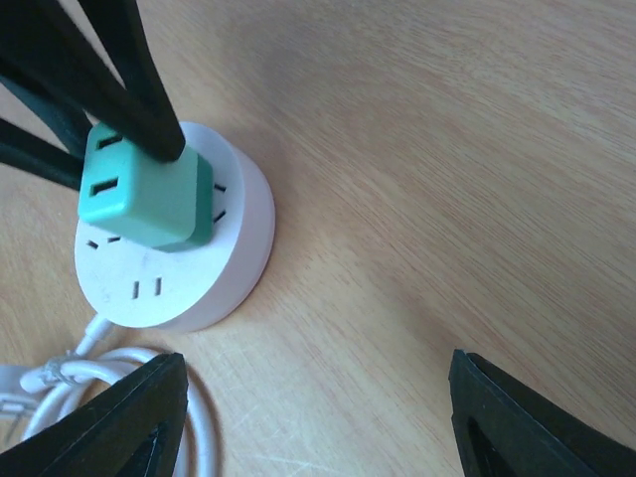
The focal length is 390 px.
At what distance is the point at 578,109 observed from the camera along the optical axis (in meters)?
0.150

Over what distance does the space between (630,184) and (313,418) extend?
0.148 m

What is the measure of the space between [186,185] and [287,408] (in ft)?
0.333

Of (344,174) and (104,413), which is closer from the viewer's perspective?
(104,413)

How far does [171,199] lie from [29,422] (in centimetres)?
18.0

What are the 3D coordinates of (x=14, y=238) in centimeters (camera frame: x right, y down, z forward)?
(-20.9, 0.2, 26.9)

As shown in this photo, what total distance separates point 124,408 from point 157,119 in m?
0.097

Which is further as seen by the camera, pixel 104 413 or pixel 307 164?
pixel 307 164

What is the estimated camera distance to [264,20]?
22.7cm

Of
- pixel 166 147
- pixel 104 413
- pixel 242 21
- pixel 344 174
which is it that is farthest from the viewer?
pixel 242 21

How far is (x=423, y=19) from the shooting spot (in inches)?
7.34

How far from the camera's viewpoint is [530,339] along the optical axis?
5.42 inches

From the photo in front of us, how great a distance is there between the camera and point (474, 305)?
0.147 m

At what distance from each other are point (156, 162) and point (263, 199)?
0.053 m

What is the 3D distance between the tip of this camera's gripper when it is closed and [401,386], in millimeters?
68

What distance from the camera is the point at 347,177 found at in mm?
181

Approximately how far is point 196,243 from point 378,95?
10.8 centimetres

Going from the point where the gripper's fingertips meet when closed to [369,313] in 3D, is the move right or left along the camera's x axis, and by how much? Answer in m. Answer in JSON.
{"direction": "right", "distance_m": 0.022}

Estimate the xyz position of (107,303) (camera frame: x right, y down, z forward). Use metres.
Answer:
(-0.095, 0.031, 0.179)

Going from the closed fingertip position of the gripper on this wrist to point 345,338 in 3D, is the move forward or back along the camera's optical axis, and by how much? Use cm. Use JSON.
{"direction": "forward", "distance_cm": 6.8}

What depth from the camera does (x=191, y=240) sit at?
0.157m

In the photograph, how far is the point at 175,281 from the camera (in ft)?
0.552

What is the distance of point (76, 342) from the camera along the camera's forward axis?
222 millimetres

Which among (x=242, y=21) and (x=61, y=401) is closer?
(x=61, y=401)

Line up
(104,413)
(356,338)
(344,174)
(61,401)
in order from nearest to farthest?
(104,413) → (356,338) → (344,174) → (61,401)

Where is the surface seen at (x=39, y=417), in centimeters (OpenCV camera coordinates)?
(-14.3, 9.5, 20.0)

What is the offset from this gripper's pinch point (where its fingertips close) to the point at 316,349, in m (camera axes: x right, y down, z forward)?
(0.000, 0.015, 0.071)
